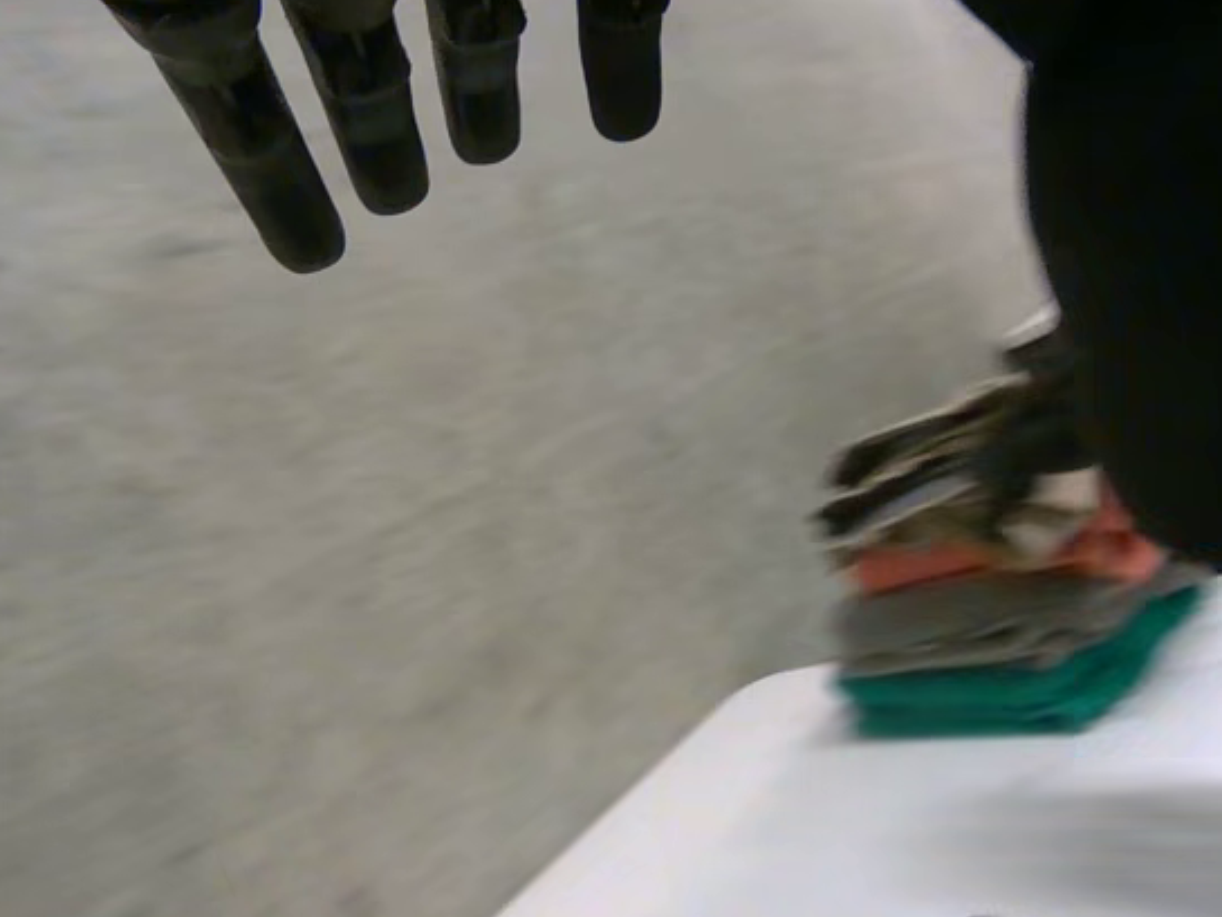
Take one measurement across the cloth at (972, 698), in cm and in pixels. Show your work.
Real size ≈ 20.3 cm
Edge pixels: (857, 727), (1153, 655)
Size in pixels = sqrt((1153 - 857)^2 + (727 - 655)^2) = 305 px
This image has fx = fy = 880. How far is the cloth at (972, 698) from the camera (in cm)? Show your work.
Distance = focal length * real size / size in pixels = 880 * 20.3 / 305 = 58.6 cm
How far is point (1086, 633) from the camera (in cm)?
49.6
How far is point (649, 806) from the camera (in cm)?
72.1
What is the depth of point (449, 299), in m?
0.835
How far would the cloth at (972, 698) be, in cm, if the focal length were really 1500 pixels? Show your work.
Distance = focal length * real size / size in pixels = 1500 * 20.3 / 305 = 99.8 cm
